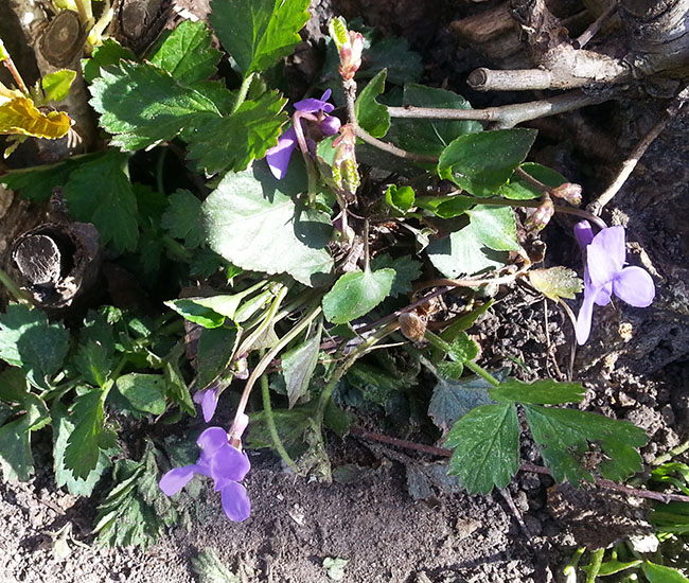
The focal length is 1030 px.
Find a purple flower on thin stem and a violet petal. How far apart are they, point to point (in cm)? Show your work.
Purple flower on thin stem: pixel (608, 275), depth ≈ 18.8 cm
Violet petal: pixel (605, 254), depth ≈ 18.7 cm
Difference across the image ≈ 0.4 cm
Depth difference = 18.8 - 18.7 = 0.1 cm
Total distance = √(difference across the image² + depth difference²) = √(0.4² + 0.1²) = 0.4 cm
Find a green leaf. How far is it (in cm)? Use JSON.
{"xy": [268, 225], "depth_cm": 19.5}
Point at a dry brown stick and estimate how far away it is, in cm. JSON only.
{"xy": [505, 110], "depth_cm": 21.2}
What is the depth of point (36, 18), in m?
0.223
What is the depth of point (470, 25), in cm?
22.2
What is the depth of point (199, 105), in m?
0.200
